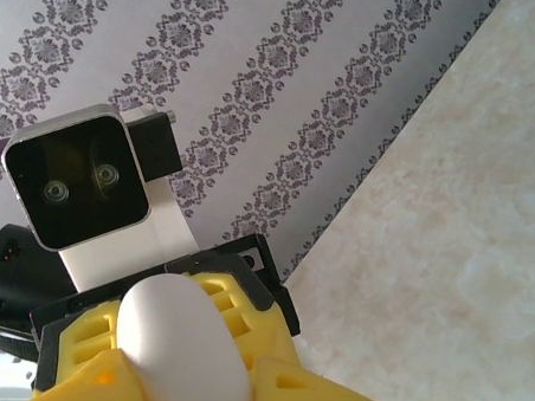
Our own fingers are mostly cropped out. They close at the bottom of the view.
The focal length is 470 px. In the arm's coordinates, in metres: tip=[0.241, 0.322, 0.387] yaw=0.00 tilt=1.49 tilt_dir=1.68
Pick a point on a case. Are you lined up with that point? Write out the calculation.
Case: pixel (182, 376)
Going straight down, the gripper lands at: (203, 385)
Error right in the image ≈ 0.010 m, ignoring height (the point only appears left of the landing spot because of the viewpoint)
Error up in the image ≈ -0.010 m
Image right, in the arm's axes = (cos(yaw), sin(yaw)) = (cos(0.00), sin(0.00)) = (1.000, 0.000)
Image up, in the arm's axes = (-sin(yaw), cos(yaw)) = (0.000, 1.000)
Move = error right × image right + error up × image up = 0.010 × (1.000, 0.000) + (-0.010) × (0.000, 1.000) = (0.010, -0.010) m
New position = tip + move = (0.241, 0.322) + (0.010, -0.010) = (0.251, 0.312) m
Length of the move = √(0.010² + (-0.010)²) = 0.014 m
Lined up (within 0.02 m)? 0.014 < 0.02, so yes
